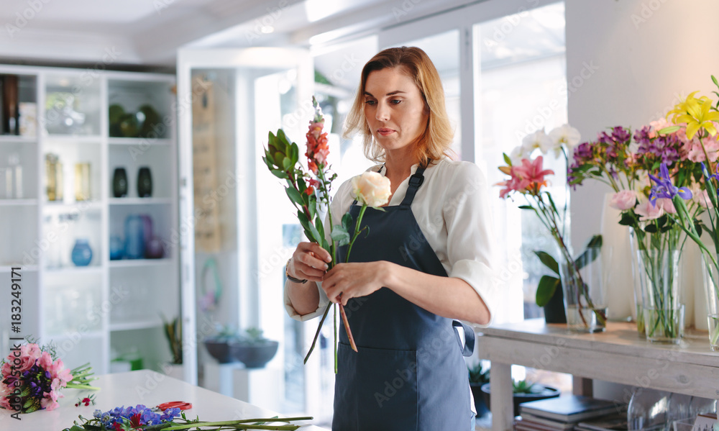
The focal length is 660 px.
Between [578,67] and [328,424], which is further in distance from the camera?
[328,424]

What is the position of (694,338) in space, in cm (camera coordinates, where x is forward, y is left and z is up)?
(200, -102, -37)

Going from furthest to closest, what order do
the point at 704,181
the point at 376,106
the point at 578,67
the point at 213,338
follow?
the point at 213,338 > the point at 578,67 > the point at 704,181 > the point at 376,106

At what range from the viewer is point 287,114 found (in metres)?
4.39

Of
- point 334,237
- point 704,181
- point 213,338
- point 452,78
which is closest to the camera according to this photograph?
point 334,237

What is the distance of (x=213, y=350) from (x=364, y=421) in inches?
121

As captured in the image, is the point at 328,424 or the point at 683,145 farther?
the point at 328,424

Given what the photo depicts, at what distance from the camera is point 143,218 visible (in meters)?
5.09

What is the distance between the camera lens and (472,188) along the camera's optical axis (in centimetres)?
150

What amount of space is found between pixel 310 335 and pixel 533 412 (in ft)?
7.36

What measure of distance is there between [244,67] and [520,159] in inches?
104

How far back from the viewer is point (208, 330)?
14.6 feet

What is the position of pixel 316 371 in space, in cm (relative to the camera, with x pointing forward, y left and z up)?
(425, 28, -101)

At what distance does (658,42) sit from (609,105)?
299mm

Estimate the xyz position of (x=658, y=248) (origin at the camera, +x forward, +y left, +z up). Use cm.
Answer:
(199, -90, -10)

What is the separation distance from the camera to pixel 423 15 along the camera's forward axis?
3.56 metres

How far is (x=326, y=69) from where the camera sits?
210 inches

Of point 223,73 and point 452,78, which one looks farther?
point 223,73

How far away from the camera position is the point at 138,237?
5.05 meters

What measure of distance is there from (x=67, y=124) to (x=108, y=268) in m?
1.10

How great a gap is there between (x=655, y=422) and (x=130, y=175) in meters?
4.20

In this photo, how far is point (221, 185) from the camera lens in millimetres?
4520

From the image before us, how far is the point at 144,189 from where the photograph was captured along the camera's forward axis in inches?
198
